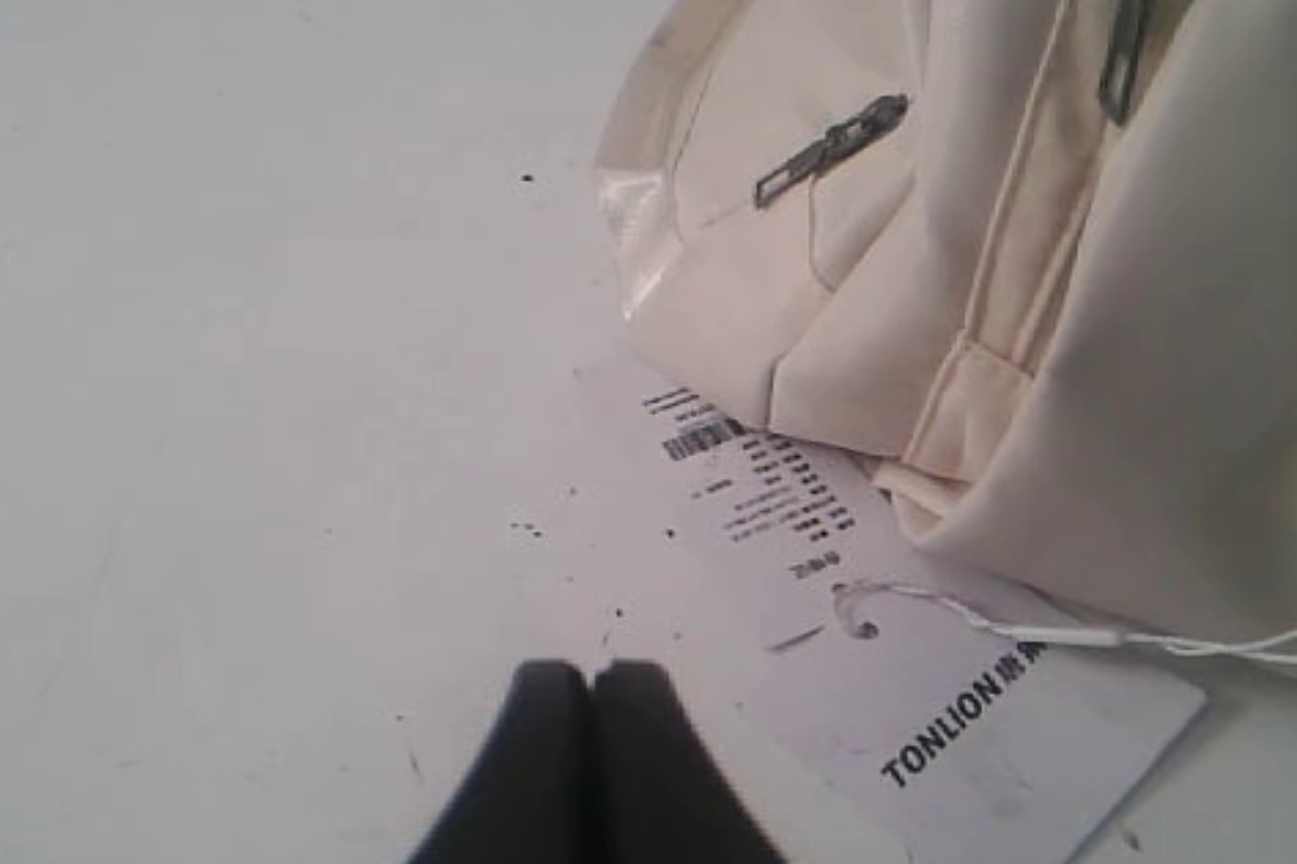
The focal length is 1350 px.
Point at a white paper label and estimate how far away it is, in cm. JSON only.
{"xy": [991, 747], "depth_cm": 25.3}
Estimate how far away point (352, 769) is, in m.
0.262
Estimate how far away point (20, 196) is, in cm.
45.9
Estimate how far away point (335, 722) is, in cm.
27.1
